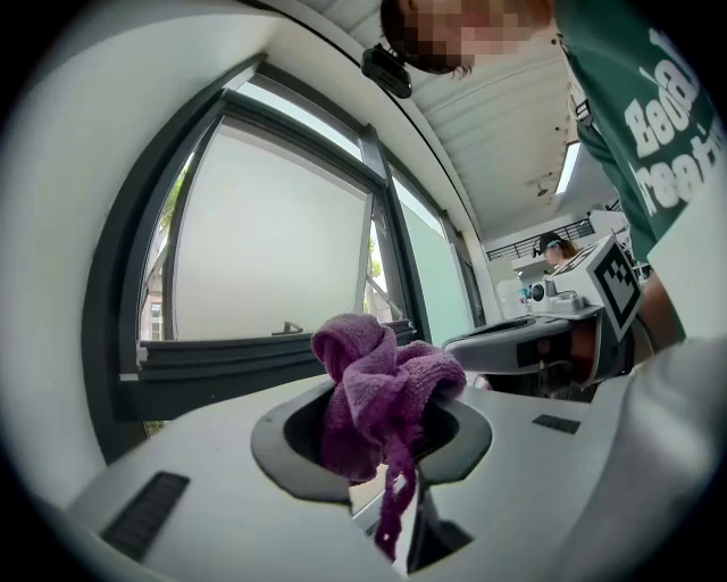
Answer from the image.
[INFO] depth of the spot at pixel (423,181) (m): 1.775
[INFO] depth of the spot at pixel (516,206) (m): 2.627
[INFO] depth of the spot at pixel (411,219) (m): 1.320
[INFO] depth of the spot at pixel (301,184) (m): 0.643
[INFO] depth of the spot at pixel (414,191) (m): 1.669
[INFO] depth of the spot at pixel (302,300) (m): 0.617
